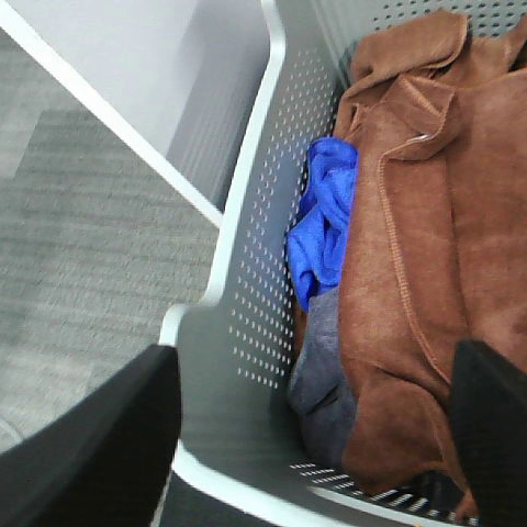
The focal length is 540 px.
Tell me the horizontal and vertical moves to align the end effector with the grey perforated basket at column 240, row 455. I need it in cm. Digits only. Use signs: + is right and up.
[-3.7, -14.2]
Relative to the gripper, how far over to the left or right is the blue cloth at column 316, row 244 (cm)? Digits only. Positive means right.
+0.7
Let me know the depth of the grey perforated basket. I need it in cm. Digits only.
29.5
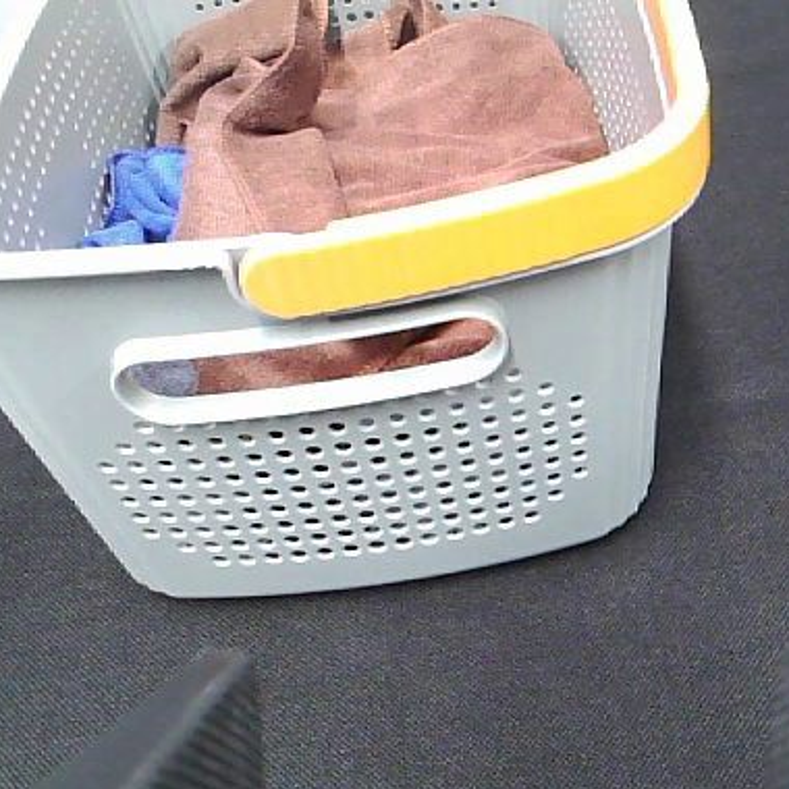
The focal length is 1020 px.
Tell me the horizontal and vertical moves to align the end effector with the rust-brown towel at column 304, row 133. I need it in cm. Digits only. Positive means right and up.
[-9.5, +4.0]
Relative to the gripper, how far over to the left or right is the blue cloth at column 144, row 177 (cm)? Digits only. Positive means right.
-17.0
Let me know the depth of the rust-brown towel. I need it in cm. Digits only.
50.1
